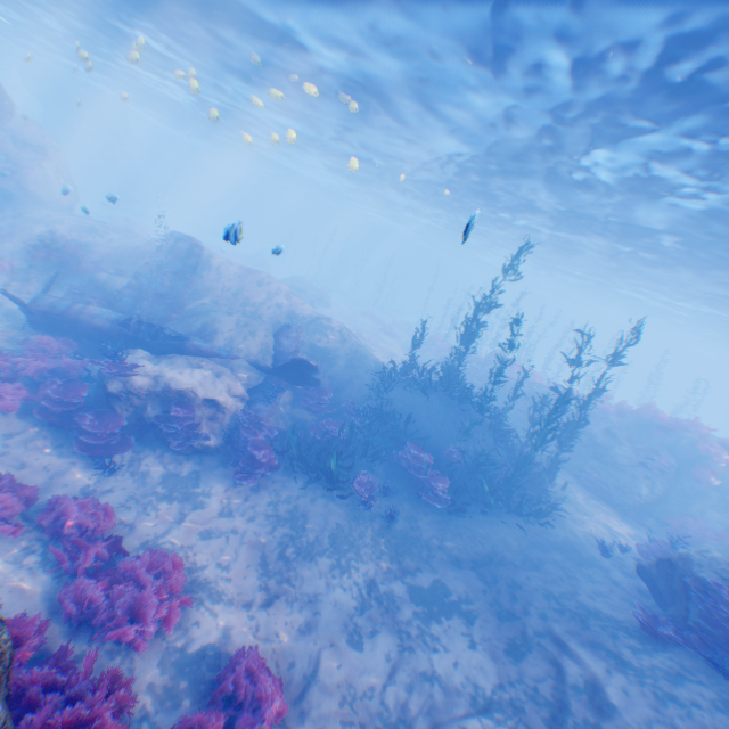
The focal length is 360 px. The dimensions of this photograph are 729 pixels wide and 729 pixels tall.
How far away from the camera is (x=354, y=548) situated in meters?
10.0

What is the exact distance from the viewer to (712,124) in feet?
32.2

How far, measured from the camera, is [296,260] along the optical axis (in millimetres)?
78688

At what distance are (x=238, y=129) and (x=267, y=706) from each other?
42017mm

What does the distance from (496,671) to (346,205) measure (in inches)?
2540

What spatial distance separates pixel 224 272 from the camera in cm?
1958

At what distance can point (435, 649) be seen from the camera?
7.62m

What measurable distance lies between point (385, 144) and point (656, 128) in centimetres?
1496

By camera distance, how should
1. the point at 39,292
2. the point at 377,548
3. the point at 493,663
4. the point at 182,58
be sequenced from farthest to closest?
the point at 182,58
the point at 39,292
the point at 377,548
the point at 493,663

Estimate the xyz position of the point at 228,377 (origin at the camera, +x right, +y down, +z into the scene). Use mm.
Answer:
(-4881, 470, 13070)

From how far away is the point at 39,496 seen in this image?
837cm

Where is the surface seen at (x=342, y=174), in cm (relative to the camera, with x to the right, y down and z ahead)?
(-226, -1930, 3709)

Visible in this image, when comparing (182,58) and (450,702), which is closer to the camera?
(450,702)

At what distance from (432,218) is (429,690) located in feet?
137

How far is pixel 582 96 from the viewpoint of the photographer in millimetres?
10773

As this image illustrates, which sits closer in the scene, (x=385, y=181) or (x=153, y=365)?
(x=153, y=365)

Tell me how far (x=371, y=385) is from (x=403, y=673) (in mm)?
10280

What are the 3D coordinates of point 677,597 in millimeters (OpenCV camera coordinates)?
(7291, 5432, 8500)

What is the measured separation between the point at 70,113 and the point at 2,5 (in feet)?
67.0

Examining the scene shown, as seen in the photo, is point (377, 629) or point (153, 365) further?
point (153, 365)

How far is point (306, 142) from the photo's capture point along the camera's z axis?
1171 inches

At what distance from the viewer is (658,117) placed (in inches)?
409

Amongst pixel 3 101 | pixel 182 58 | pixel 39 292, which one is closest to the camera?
pixel 39 292
